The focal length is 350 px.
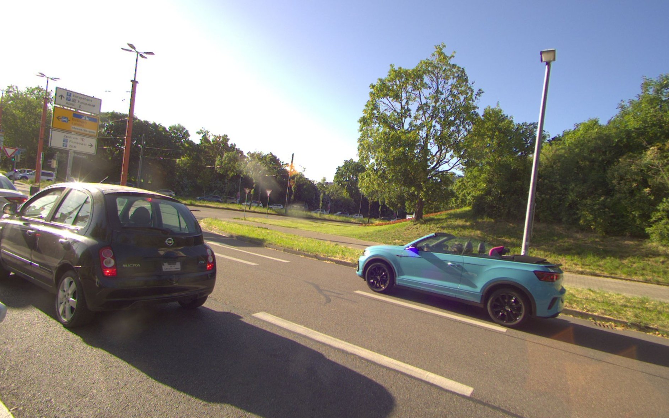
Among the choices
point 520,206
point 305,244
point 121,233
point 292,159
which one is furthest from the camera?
point 292,159

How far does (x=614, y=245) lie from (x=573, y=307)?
1318 centimetres

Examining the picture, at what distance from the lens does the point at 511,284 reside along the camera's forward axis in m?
6.20

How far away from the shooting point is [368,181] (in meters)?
22.5

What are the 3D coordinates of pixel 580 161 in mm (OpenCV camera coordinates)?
(14399, -2643, 20599)

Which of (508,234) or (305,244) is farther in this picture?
(508,234)

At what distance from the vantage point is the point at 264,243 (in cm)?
1380

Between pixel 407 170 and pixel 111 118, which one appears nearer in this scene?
pixel 407 170

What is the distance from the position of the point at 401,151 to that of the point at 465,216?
7.02 metres

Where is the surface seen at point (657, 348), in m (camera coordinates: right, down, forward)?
(5.68, 2.36, 6.09)

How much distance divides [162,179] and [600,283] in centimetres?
7251

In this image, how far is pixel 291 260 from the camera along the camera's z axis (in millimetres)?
10912

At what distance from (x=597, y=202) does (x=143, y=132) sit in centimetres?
7019

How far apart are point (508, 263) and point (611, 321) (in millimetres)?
3389

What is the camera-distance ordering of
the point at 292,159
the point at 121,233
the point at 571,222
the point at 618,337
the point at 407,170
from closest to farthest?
the point at 121,233 < the point at 618,337 < the point at 571,222 < the point at 407,170 < the point at 292,159

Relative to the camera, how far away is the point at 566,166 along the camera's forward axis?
18829mm

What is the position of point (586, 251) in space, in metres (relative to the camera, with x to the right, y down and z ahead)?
(11.19, 1.82, 15.50)

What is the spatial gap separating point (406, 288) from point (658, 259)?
13246 millimetres

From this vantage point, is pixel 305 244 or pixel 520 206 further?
pixel 520 206

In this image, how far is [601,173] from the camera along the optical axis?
19.4m

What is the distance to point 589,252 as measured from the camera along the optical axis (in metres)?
15.4

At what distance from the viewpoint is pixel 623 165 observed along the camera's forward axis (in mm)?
18584

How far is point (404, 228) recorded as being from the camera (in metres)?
24.1
